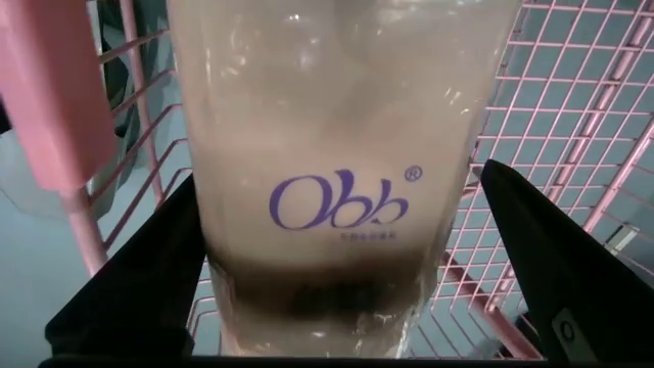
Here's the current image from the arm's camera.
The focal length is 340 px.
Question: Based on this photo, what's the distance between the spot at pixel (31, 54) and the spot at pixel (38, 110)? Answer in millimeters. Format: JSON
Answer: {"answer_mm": 15}

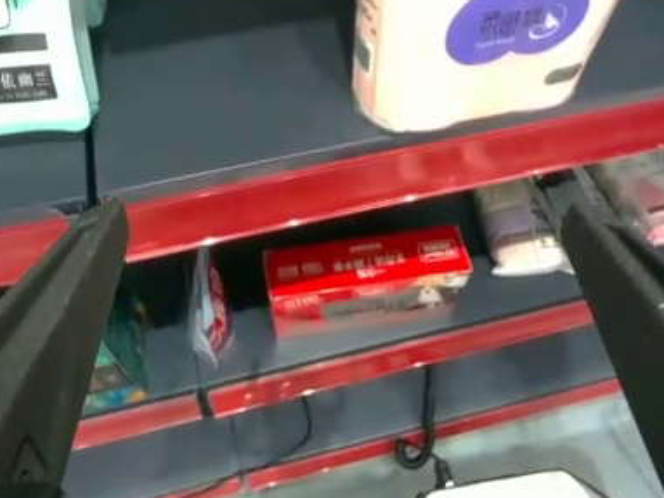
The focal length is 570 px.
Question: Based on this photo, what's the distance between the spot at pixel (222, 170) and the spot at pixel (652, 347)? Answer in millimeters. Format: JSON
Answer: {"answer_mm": 297}

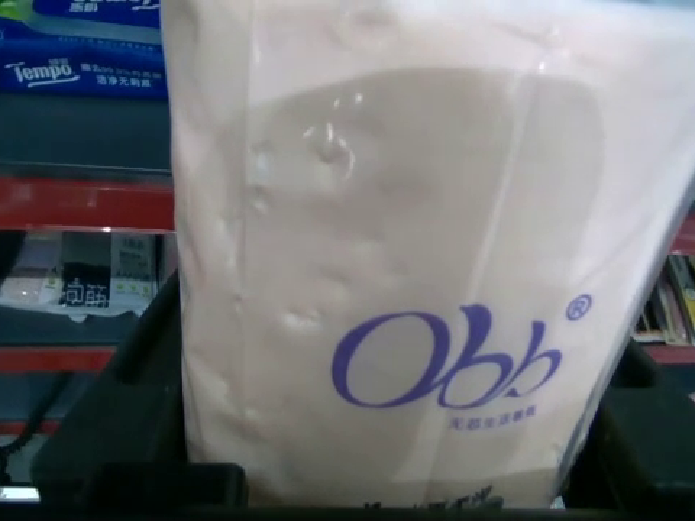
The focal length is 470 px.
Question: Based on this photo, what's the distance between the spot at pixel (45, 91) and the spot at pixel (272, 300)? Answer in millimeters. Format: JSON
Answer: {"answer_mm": 351}

